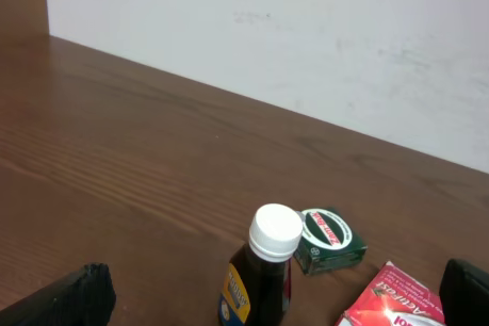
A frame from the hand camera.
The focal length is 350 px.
the green box seen at column 331, row 249 left/right of gripper:
Right
sideways and up-down TCP shift to the red-and-white box seen at column 392, row 319:
Right 3.6 inches; down 5.8 inches
fingertip offset to the small dark bottle:
Left 0.3 inches; down 3.6 inches; forward 3.2 inches
TCP to the red-and-white box seen at column 392, row 319 along tool axis:
4.2 inches
fingertip plane to the green box seen at column 331, row 249:
6.9 inches
